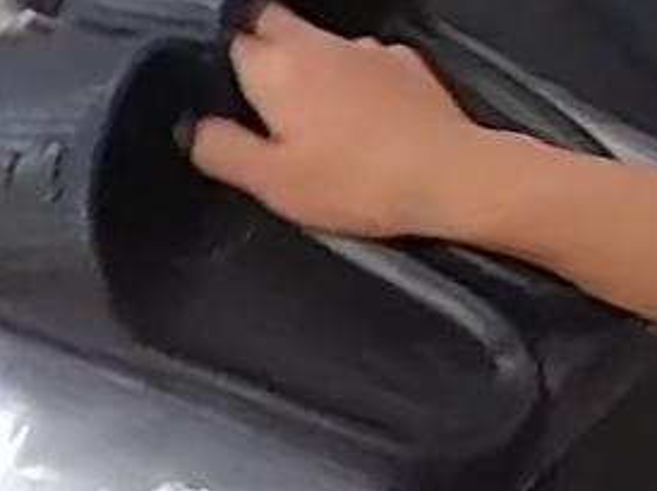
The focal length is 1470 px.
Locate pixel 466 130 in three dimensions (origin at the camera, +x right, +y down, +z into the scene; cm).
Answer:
(4.9, -4.1, 51.9)

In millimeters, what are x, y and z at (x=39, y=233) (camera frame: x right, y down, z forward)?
(-95, -4, 486)

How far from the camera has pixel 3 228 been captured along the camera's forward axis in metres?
0.493

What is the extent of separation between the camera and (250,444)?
0.482 metres

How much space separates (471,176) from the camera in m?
0.511

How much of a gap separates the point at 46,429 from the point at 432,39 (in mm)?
216

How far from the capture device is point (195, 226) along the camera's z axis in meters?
0.534

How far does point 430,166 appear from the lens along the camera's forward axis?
0.511 meters

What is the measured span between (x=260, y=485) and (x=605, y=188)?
0.156 metres

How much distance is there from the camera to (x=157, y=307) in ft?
1.614

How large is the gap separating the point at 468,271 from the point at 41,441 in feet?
0.515

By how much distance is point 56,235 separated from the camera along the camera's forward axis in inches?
19.08

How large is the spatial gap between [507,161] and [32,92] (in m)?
0.171

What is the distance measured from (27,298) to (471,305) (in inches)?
5.97

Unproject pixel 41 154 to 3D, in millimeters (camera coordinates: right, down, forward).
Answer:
(-95, -30, 490)

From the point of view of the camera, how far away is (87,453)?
496 millimetres

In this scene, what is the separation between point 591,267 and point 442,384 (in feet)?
0.226

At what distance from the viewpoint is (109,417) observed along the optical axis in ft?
1.626
